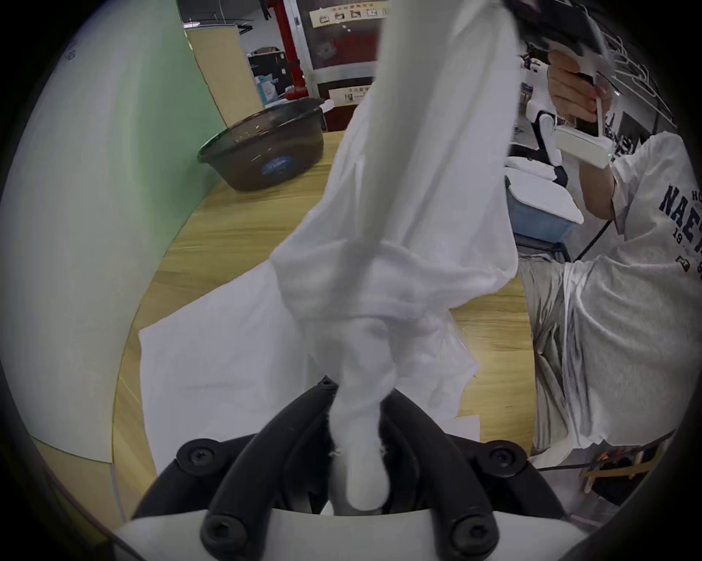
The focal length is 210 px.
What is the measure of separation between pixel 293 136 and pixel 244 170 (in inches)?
5.30

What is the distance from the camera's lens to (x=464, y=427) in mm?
170

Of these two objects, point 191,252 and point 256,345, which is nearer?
point 256,345

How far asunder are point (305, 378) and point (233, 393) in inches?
4.32

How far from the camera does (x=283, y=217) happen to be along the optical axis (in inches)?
15.38

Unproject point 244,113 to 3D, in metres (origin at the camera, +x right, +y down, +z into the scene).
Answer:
(-0.493, -0.775, 0.663)

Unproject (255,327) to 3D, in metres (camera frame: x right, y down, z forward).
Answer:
(-0.137, 0.066, 0.272)

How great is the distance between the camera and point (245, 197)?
0.469 m

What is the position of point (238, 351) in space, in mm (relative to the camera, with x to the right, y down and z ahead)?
(-160, 99, 257)

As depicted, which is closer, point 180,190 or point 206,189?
point 180,190

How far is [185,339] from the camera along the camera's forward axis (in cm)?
27.9

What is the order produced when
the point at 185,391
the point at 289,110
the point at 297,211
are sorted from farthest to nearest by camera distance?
the point at 289,110, the point at 297,211, the point at 185,391

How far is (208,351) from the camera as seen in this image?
0.860 feet

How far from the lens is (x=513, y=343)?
0.672 feet

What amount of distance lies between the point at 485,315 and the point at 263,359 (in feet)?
0.968

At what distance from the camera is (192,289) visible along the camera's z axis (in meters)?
0.336

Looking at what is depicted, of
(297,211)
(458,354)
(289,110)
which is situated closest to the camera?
(458,354)

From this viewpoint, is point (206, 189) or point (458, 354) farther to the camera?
point (206, 189)

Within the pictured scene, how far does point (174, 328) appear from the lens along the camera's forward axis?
0.295 meters

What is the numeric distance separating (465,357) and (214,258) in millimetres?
463

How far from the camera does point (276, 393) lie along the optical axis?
222 mm

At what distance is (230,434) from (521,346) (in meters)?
0.397
